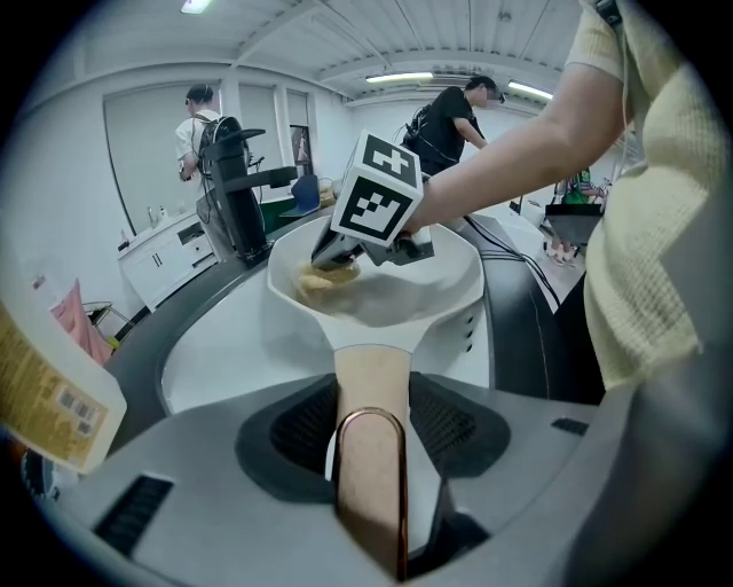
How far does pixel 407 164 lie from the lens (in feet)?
0.45

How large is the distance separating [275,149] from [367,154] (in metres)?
3.66

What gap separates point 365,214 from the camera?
0.480 ft

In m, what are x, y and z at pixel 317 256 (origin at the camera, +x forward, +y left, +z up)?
(0.251, 0.081, 0.052)

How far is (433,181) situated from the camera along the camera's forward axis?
175 millimetres

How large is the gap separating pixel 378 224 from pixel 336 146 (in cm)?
466.8

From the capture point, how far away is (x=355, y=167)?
0.11 metres

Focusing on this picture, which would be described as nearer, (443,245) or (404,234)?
(404,234)

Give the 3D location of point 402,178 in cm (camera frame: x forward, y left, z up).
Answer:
(12.7, -2.6, 9.3)

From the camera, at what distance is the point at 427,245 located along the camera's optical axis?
235 millimetres

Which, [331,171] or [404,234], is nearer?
[404,234]

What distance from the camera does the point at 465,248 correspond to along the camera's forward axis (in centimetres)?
26.4

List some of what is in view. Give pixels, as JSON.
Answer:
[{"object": "tan handle", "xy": [372, 390]}]

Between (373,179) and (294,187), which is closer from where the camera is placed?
(373,179)

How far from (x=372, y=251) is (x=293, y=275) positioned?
0.460 ft

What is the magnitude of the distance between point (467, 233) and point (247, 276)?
41.7 centimetres

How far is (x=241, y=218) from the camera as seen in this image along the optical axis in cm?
21.5

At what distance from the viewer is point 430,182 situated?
17.7 centimetres
